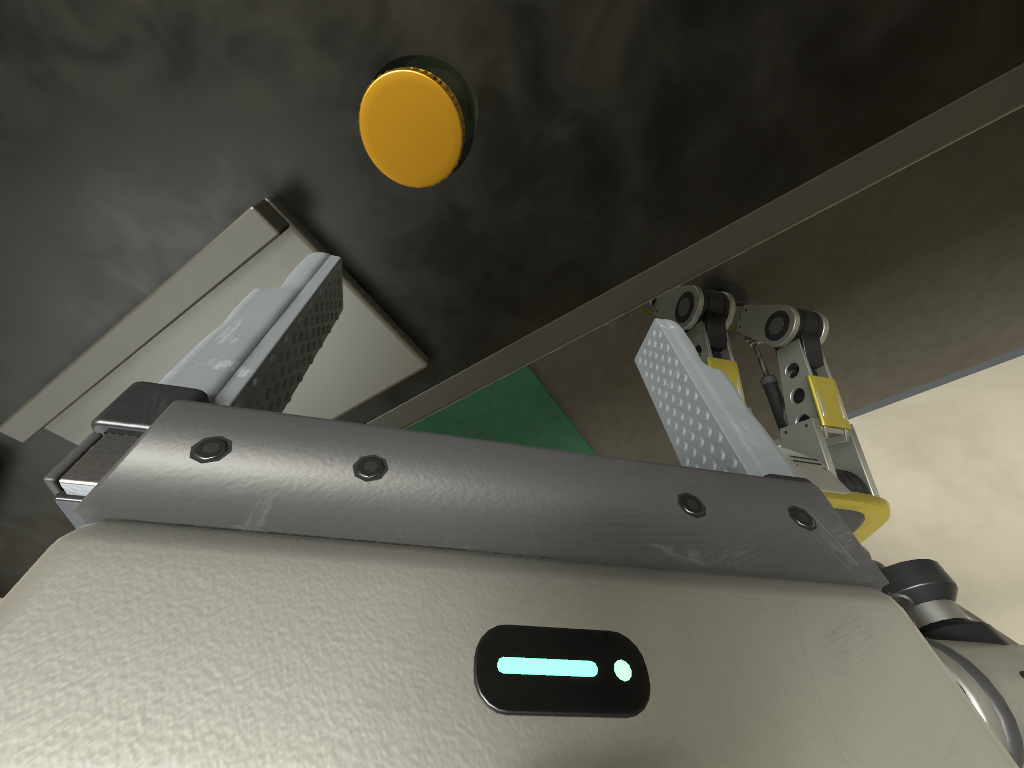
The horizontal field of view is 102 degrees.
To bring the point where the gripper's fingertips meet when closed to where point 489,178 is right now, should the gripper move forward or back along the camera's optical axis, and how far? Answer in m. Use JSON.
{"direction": "forward", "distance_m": 0.235}

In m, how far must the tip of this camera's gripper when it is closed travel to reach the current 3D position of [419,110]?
0.159

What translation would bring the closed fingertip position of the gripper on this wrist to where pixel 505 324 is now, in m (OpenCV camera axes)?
(-0.004, -0.044, 0.335)

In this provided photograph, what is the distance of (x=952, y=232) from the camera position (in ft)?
4.305

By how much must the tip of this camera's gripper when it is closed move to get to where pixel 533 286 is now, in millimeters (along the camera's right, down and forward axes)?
(27, -82, 305)

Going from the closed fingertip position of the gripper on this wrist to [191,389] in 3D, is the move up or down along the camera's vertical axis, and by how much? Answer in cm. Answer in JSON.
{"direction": "down", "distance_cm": 2.7}

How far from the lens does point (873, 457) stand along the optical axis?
1689 millimetres

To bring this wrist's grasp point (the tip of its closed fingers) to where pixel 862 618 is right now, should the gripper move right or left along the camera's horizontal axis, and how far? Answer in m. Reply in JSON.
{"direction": "right", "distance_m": 0.052}

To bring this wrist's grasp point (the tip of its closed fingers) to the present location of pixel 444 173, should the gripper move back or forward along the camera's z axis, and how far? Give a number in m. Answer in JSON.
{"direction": "forward", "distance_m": 0.102}

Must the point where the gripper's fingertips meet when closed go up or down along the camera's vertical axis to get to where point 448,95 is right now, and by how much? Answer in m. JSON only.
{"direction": "up", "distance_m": 0.134}

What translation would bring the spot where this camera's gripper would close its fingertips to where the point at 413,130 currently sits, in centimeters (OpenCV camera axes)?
(-5.3, -12.0, 8.8)

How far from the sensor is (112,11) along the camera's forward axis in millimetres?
305

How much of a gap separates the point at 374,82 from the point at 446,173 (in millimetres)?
57

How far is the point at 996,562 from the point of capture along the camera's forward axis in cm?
131.4

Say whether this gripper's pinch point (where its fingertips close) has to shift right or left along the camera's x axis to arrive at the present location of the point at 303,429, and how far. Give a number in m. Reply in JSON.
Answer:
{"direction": "left", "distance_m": 0.027}

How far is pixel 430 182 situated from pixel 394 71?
5.6 cm

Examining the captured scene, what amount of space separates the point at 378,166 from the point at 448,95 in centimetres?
5.7

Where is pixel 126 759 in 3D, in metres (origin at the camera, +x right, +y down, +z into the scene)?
(-0.030, 0.029, 0.032)

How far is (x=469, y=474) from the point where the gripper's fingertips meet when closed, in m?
0.097

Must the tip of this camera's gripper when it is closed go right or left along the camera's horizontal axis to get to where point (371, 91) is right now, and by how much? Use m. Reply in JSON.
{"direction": "left", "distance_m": 0.073}
